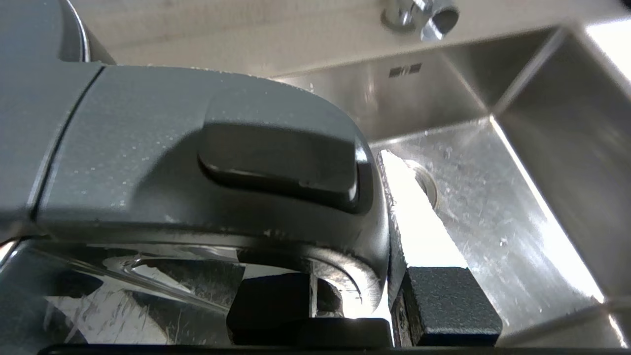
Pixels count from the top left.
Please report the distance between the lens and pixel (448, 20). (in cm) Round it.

40 centimeters

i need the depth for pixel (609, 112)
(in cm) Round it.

43 centimeters

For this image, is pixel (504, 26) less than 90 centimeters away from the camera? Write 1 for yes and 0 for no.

1

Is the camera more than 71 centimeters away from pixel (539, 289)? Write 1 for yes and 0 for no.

0

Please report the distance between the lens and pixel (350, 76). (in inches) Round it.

17 inches

